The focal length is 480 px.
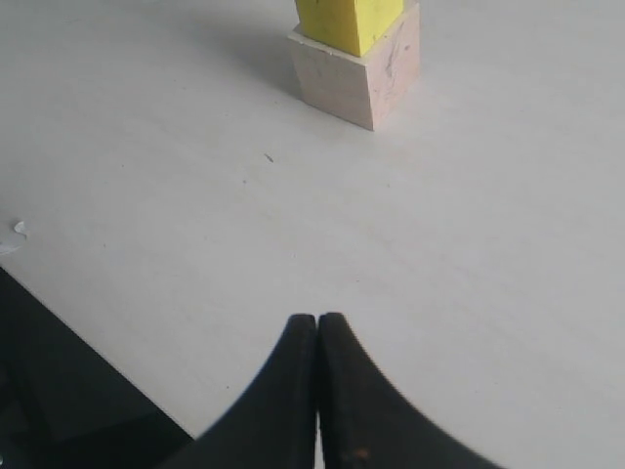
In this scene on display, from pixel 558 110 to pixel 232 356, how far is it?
0.332 meters

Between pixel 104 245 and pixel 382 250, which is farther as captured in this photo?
pixel 104 245

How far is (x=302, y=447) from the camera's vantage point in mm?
67

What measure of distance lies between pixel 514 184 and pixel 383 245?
0.114 m

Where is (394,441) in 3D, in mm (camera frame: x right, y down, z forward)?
(11, 31, 67)

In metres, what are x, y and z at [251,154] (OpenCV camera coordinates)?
(-0.056, -0.058, 0.453)

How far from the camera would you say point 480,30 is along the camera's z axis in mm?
472

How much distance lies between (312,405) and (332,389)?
1.2 centimetres

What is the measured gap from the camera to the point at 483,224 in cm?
37.0

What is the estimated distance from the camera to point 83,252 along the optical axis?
0.435 meters

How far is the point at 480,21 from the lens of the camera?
47.9 cm

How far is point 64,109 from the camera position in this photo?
0.536 m

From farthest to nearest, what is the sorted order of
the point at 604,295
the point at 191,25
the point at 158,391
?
the point at 191,25 → the point at 158,391 → the point at 604,295

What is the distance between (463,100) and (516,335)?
0.214m

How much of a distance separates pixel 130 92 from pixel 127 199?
144 mm

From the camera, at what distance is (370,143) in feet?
1.415

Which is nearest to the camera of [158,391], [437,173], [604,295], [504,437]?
[504,437]

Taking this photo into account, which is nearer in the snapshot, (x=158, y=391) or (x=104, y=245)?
(x=158, y=391)

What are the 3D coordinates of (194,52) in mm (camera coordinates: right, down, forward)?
(-130, -184, 543)

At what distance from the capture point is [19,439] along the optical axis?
382mm

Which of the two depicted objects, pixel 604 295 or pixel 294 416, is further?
pixel 604 295

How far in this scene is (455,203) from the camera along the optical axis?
384mm

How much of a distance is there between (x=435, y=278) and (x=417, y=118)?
0.509 feet
